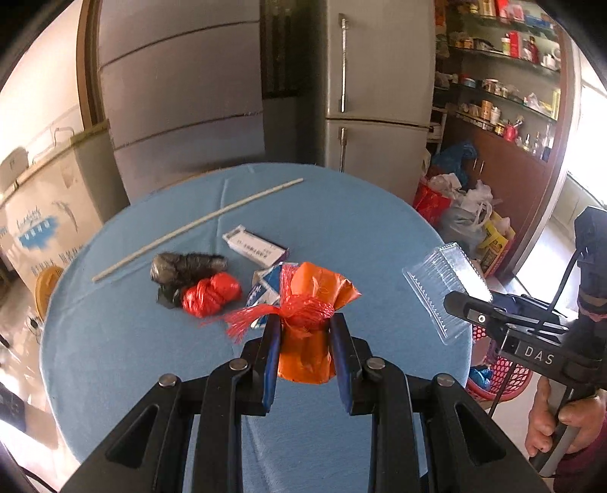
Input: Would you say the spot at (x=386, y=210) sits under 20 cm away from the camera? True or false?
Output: False.
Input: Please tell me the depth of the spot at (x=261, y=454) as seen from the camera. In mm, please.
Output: 172 mm.
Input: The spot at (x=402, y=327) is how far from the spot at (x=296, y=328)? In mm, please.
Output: 226 mm.
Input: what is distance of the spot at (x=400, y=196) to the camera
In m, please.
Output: 1.064 m.
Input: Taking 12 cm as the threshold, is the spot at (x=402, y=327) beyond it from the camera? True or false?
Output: True.
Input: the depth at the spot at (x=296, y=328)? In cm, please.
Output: 10.7 cm.
